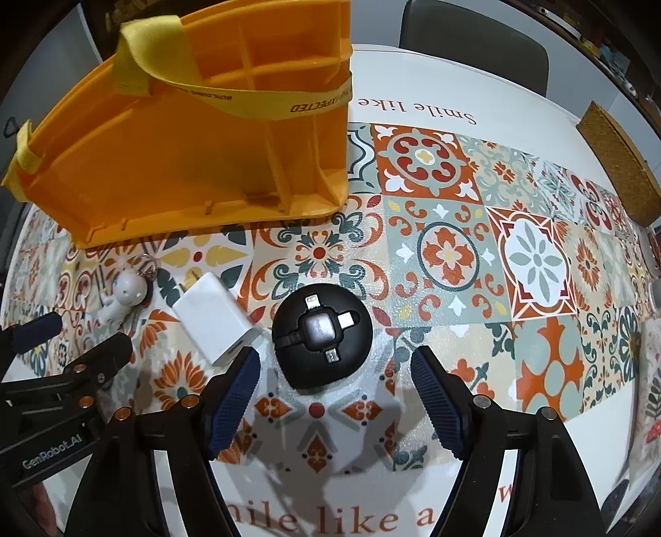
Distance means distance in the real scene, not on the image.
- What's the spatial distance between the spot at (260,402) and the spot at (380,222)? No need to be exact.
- About 14 cm.
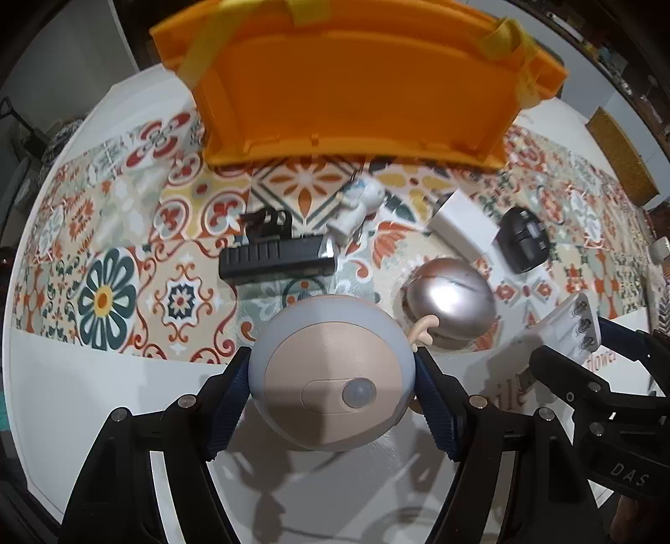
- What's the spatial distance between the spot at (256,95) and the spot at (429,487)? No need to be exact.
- About 30 cm.
